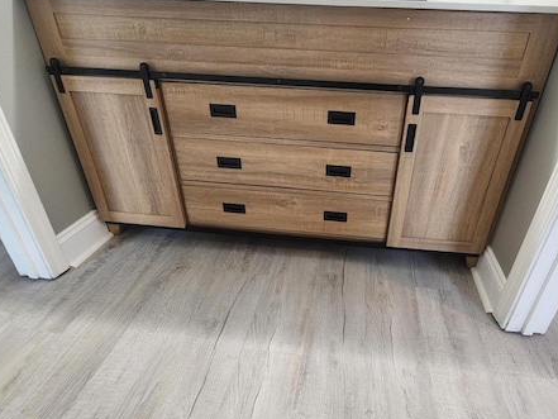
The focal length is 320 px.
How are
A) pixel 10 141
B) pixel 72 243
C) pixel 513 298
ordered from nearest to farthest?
pixel 513 298
pixel 10 141
pixel 72 243

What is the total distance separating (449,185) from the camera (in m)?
1.04

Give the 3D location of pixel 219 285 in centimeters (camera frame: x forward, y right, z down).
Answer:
(130, -21, 29)

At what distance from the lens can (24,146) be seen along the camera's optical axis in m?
1.21

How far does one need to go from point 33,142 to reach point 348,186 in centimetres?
110

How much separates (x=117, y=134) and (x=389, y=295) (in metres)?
1.17

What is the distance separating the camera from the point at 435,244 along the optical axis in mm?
1183

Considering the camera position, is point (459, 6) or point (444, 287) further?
point (444, 287)

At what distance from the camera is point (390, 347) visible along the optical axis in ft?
3.32

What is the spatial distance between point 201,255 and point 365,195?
0.75 meters

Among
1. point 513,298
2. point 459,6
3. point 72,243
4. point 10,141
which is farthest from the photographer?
point 72,243

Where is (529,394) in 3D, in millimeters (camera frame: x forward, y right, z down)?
(846, 718, 527)

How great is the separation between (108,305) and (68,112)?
71 cm

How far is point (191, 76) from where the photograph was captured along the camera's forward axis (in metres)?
1.07

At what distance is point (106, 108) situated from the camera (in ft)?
3.99

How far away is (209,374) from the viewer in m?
1.00

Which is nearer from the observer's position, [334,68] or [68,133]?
[334,68]

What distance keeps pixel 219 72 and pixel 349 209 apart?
0.66 meters

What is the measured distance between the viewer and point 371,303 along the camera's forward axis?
3.82 feet

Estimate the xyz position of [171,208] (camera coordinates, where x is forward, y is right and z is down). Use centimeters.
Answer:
(140, -42, -1)

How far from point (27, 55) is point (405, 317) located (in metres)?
1.54

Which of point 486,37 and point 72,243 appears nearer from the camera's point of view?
point 486,37

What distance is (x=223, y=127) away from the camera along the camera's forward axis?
45.4 inches
